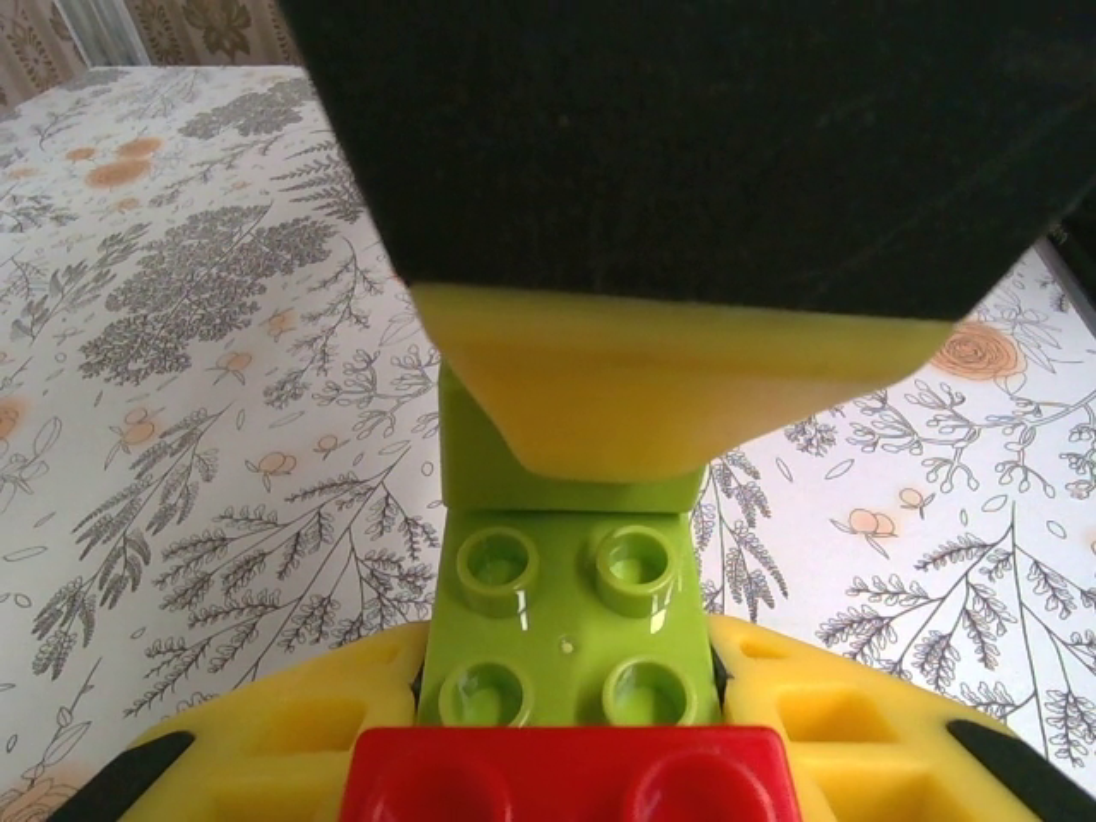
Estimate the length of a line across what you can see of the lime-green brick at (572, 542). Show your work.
Real size: about 3.1 cm
Edges: (442, 542), (692, 542)
Apparent size = 692 - 442 = 250 px
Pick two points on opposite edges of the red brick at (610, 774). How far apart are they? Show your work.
Real size: about 3.4 cm
Edges: (350, 774), (790, 774)
Apparent size = 790 - 350 = 440 px
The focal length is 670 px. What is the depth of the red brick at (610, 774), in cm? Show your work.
Depth = focal length * real size / apparent size = 670 * 3.4 / 440 = 5.2 cm
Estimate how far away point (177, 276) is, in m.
0.336
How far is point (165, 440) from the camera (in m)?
0.251
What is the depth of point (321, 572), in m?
0.206
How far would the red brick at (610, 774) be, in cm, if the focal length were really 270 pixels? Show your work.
Depth = focal length * real size / apparent size = 270 * 3.4 / 440 = 2.1 cm
